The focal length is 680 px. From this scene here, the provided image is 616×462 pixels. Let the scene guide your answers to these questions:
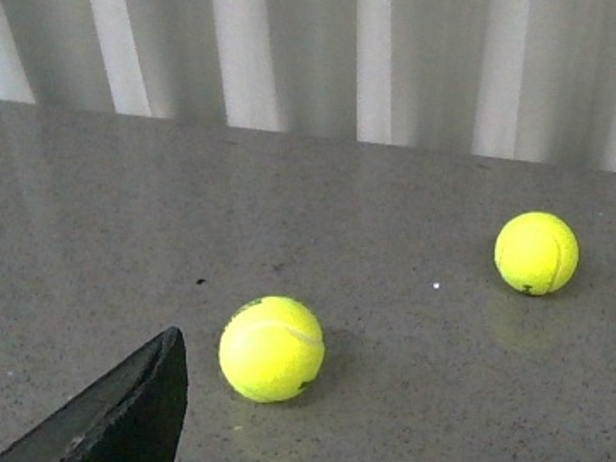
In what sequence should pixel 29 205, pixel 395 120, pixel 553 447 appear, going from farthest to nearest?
1. pixel 395 120
2. pixel 29 205
3. pixel 553 447

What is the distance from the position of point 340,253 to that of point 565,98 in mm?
307

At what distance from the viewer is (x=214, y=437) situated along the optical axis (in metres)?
0.435

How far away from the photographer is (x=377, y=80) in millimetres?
728

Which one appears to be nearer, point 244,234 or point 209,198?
point 244,234

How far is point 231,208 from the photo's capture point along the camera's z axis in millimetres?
663

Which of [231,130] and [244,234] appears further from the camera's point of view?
[231,130]

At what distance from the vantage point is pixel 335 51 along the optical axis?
2.439 ft

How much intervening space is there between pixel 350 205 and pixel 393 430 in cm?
27.6

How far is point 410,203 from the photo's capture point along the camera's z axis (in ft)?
2.175

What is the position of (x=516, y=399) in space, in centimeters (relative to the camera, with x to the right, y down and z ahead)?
(14.0, 11.4, 44.8)

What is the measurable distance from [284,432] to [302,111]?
446mm

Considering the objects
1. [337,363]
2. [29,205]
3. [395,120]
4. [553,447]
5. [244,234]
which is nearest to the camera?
[553,447]

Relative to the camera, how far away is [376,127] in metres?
0.762

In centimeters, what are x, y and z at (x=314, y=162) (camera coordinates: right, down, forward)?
(0.9, -7.4, 74.0)

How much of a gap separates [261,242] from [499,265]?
20.8cm

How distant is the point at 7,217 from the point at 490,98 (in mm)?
488

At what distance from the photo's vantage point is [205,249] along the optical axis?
0.609 m

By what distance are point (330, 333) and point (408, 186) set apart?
0.235 metres

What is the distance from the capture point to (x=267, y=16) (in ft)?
2.379

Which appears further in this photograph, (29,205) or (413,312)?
(29,205)

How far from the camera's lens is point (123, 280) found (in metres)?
0.575

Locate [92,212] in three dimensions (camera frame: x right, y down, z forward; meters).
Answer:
(-0.199, -0.018, 0.666)
